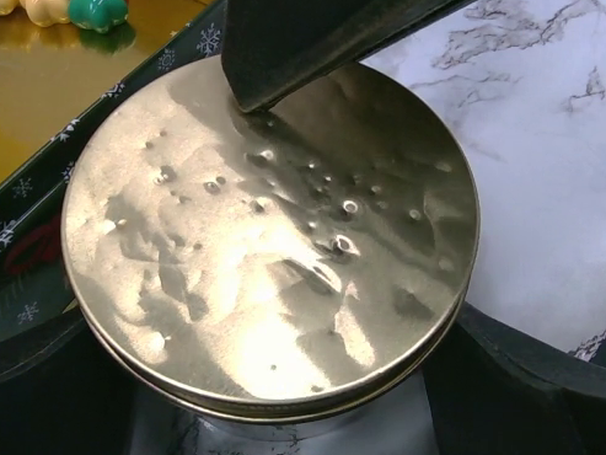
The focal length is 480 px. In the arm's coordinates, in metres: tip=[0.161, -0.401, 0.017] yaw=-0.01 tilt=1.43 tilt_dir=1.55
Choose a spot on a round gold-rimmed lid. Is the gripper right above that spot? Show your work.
Round gold-rimmed lid: at (266, 258)
Going straight down, the gripper lands at: (288, 291)
Gap right in the picture ≈ -0.005 m
Gap up in the picture ≈ -0.021 m, ignoring height (the point only appears above the landing spot because of the viewpoint)
Picture right, in the arm's axes = (cos(yaw), sin(yaw)) = (cos(-0.01), sin(-0.01)) = (1.000, -0.010)
Picture up, in the arm's axes = (-sin(yaw), cos(yaw)) = (0.010, 1.000)
Move = gap right · picture right + gap up · picture up = -0.005 · (1.000, -0.010) + (-0.021) · (0.010, 1.000) = (-0.005, -0.021) m
Goal = tip + move = (0.161, -0.401) + (-0.005, -0.021) = (0.156, -0.422) m
Length of the move = √((-0.005)² + (-0.021)²) = 0.022 m
Lined up (within 0.02 m)? 0.022 ≥ 0.02, so no
